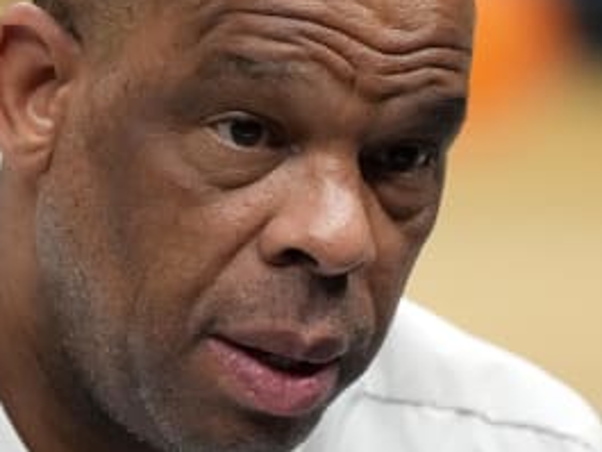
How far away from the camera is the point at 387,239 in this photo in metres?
4.76

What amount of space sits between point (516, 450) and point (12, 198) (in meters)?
0.51

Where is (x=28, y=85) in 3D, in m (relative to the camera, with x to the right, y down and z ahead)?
(-0.20, -0.10, 4.97)

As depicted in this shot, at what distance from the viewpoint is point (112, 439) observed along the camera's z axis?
506cm

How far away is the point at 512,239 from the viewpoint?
1688 cm

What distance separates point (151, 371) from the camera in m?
4.84

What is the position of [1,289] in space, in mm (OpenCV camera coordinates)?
(-224, 47, 5147)

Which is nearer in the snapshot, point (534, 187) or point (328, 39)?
point (328, 39)

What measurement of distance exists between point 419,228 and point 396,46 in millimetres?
167

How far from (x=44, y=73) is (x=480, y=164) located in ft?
46.6

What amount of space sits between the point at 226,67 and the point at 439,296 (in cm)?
1049

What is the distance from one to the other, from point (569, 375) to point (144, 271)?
9.08 m

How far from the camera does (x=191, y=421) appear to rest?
189 inches

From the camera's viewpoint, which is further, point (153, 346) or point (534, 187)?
point (534, 187)

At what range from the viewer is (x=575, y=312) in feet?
50.1

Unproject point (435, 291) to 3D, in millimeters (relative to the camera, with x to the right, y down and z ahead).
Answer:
(296, 145, 15254)

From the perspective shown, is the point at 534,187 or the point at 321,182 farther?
the point at 534,187

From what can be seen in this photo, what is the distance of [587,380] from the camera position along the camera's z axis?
13.9m

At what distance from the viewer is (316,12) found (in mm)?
4691

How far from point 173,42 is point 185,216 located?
0.42 feet

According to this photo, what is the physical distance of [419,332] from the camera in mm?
5525
